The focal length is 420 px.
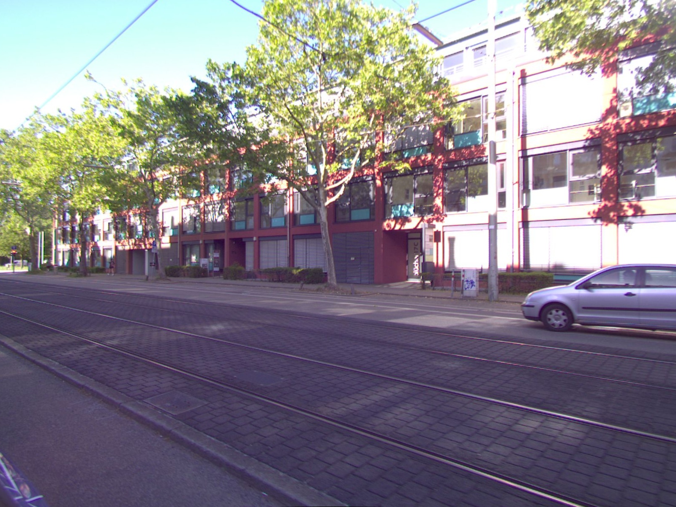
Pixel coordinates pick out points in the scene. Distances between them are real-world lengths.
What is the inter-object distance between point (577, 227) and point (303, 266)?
16.4m

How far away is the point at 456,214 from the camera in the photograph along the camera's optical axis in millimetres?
20971

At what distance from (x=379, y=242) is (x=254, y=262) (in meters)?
11.4

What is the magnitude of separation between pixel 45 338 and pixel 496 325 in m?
9.27

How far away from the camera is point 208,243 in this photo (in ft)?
118

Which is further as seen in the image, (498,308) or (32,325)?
(498,308)

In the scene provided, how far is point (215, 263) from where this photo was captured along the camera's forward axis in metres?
33.1

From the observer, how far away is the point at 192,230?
37620mm

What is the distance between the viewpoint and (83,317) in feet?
34.0

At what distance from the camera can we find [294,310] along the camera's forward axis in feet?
41.6

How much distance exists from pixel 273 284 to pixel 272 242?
4.50m

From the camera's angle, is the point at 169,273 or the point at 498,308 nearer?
the point at 498,308

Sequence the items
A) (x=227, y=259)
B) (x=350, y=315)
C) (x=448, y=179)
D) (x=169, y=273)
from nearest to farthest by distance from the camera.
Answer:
(x=350, y=315)
(x=448, y=179)
(x=227, y=259)
(x=169, y=273)

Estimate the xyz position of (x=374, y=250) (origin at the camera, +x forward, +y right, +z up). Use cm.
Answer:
(2433, 210, 17)

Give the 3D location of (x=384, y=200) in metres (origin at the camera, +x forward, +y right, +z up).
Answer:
(24.14, 2.66, 2.98)

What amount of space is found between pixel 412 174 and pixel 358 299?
8725 millimetres

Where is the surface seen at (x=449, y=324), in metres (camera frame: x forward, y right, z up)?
(9.92, 2.62, -1.61)

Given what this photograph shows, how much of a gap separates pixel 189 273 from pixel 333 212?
1512 centimetres

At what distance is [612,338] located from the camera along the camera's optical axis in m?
8.25

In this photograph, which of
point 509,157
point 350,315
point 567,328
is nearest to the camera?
point 567,328

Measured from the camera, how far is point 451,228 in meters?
21.4

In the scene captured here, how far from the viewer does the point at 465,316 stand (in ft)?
38.7
